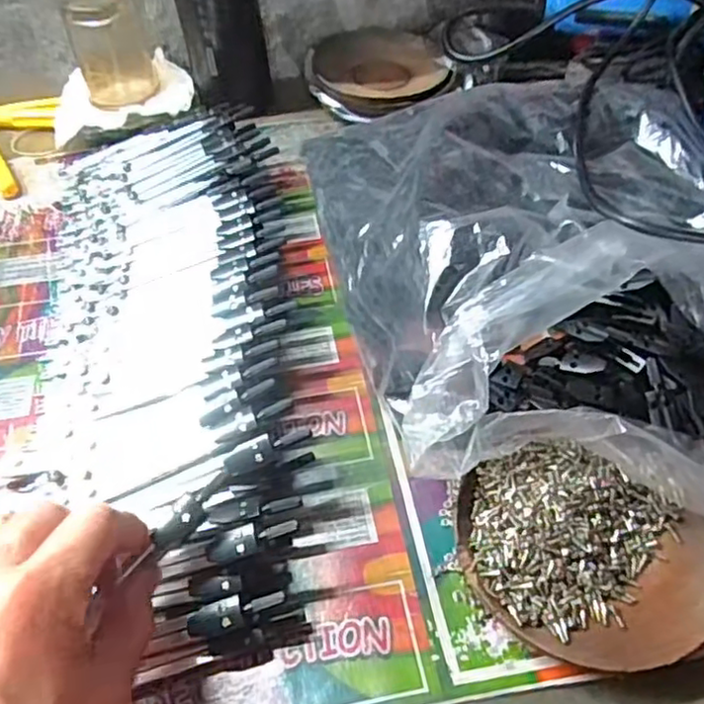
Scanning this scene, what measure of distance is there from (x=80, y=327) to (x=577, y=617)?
0.31 m

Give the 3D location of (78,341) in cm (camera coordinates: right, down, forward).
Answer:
(-16.3, -0.6, 39.1)

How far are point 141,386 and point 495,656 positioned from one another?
8.38 inches

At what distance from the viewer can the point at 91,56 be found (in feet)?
1.74

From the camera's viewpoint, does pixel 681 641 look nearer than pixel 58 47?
Yes

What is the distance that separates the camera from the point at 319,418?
0.36 m

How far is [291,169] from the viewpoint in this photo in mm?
519

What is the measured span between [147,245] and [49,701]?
28.5cm

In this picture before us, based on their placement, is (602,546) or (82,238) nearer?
(602,546)

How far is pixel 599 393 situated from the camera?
340 mm

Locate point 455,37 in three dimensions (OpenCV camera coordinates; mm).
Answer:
(87, -264, 552)

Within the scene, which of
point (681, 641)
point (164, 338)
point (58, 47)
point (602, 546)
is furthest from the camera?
point (58, 47)

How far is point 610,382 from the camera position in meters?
0.35

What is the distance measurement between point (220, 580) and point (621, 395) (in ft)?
0.72

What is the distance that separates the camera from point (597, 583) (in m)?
0.28

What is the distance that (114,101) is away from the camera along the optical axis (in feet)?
1.81

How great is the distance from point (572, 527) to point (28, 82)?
572 mm

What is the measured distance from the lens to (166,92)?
0.56m

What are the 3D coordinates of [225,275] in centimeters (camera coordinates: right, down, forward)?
(-7.2, -4.4, 37.4)

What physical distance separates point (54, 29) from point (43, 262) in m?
0.23

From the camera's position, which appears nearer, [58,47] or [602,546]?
[602,546]

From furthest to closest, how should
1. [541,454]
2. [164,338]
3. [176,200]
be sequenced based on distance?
[176,200] > [164,338] > [541,454]

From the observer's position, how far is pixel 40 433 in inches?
13.93
